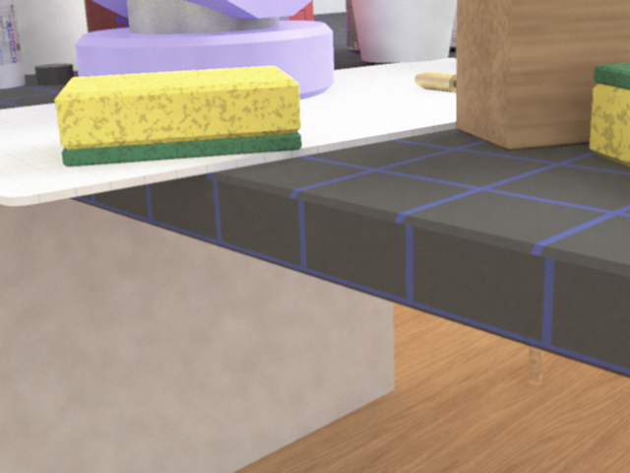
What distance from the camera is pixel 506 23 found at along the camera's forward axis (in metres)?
0.301

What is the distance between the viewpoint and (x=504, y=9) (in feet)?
0.988

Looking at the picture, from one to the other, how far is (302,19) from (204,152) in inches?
11.20

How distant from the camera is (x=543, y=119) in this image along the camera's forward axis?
31.0 centimetres

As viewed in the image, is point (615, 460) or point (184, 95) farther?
point (615, 460)

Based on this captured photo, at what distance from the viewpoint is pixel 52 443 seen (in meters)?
1.212

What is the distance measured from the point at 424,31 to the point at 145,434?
3.020 ft

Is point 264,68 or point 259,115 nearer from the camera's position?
point 259,115

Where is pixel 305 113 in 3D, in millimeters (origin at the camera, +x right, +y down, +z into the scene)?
(-4, -56, 395)

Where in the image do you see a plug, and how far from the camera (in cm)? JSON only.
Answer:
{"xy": [436, 81], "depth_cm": 44.4}

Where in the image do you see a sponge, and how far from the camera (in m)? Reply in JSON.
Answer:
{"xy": [178, 115], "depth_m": 0.302}

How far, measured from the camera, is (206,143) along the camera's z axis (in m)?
0.307

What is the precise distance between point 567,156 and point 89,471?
1114mm

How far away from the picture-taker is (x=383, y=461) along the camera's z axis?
4.853 feet

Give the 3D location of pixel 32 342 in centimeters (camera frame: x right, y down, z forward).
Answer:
(-38.0, 14.2, 116.2)

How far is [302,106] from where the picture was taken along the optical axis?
41.6 cm

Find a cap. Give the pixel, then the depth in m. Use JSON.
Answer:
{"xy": [54, 74], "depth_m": 0.570}

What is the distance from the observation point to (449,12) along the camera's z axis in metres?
0.594

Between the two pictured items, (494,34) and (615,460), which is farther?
(615,460)

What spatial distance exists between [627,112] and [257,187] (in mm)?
121
